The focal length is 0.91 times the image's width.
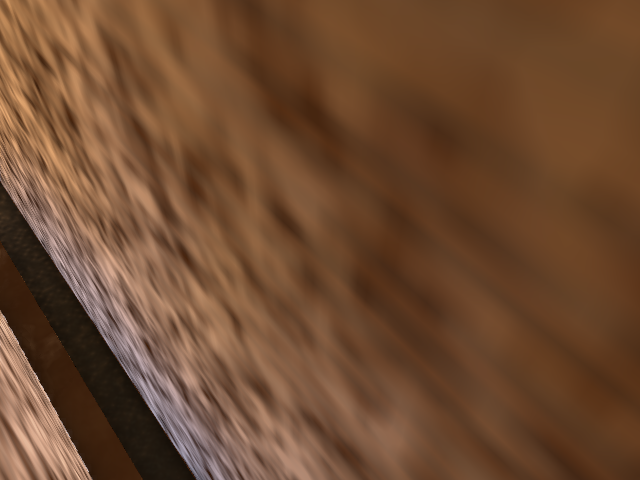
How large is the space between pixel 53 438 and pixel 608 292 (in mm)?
621

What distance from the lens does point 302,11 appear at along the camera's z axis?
0.171m

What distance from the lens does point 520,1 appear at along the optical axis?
11.4 cm

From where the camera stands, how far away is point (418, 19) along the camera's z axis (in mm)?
137

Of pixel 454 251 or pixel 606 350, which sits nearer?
pixel 606 350

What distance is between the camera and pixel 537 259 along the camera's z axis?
0.465ft

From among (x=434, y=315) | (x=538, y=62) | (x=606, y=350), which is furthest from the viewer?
(x=434, y=315)

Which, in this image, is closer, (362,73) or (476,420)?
(362,73)

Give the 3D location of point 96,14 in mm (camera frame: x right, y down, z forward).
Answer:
(-121, -122, 318)

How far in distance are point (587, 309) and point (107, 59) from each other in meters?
0.300

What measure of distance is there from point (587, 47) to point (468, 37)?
28mm

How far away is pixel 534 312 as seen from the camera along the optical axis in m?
0.151

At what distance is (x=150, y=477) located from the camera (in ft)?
3.508

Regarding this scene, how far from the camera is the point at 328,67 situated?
0.173m

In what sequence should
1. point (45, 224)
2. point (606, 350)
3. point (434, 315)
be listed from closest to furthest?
point (606, 350)
point (434, 315)
point (45, 224)

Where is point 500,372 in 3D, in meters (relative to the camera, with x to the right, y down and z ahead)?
(0.054, 0.040, 0.175)

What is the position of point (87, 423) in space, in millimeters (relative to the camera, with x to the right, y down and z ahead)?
(-376, 297, 948)

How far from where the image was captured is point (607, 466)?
0.512ft

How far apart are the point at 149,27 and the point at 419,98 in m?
0.169

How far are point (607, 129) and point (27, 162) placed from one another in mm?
929

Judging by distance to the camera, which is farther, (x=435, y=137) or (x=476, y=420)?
(x=476, y=420)

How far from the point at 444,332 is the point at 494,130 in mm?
78

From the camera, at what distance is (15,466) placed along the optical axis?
28.6cm
